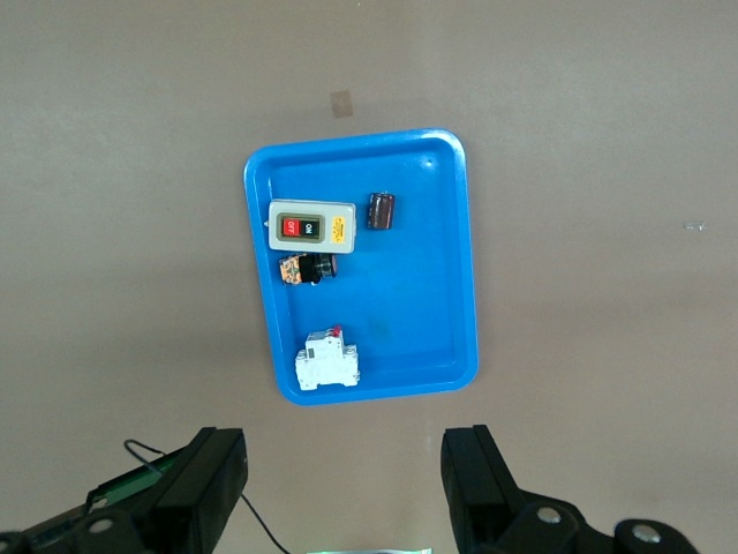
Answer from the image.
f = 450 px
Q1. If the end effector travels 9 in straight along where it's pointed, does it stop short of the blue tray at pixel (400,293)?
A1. Yep

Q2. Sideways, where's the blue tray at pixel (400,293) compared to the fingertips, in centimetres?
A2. 4.6 cm right

